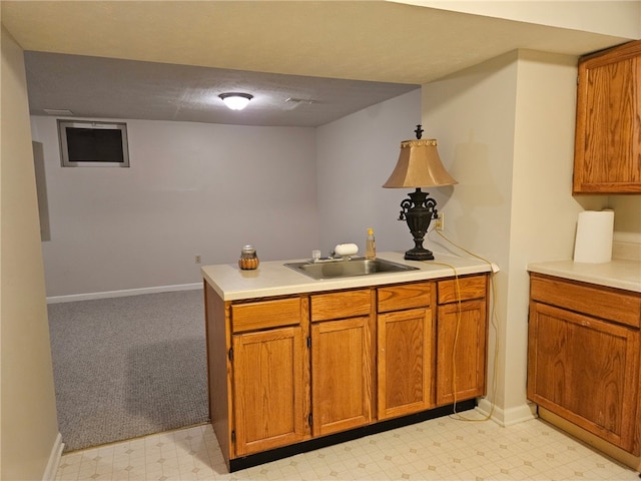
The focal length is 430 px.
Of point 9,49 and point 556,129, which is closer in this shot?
point 9,49

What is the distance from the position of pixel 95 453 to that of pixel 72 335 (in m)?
2.19

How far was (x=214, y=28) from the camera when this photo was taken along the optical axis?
179 centimetres

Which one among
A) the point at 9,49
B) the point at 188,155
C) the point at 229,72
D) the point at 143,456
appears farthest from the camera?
the point at 188,155

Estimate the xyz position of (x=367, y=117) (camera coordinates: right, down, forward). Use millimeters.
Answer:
(521, -1374, 4863)

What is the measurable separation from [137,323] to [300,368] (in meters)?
2.92

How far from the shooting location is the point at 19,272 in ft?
5.61

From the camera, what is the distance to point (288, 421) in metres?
2.03

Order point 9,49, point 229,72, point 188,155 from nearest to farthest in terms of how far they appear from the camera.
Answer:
point 9,49 → point 229,72 → point 188,155

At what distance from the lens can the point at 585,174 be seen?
2330 mm

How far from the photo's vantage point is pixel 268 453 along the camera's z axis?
2.07m

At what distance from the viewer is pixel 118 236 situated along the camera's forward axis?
539cm

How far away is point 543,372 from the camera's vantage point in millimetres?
2309

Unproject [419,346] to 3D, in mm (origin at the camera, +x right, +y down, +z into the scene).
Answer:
(517, 553, 2275)

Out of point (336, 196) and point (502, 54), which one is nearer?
point (502, 54)

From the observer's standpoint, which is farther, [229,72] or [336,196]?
[336,196]

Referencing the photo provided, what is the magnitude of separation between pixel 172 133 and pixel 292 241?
216 cm

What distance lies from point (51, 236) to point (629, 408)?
18.3 ft

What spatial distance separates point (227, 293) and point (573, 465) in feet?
5.83

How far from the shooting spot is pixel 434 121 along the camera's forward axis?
2.78 m

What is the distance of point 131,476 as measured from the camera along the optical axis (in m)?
1.98

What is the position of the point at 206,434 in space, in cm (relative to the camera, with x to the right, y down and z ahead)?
(-61, 104, 232)

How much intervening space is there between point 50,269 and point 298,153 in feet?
11.3
